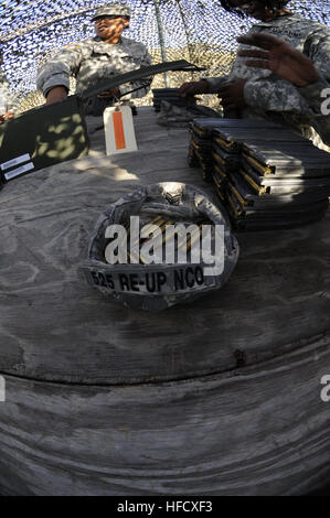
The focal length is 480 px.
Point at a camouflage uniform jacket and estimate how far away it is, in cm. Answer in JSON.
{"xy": [95, 65], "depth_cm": 208.1}
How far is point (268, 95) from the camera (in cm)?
132.7
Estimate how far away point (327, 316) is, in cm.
83.4
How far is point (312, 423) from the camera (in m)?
0.794
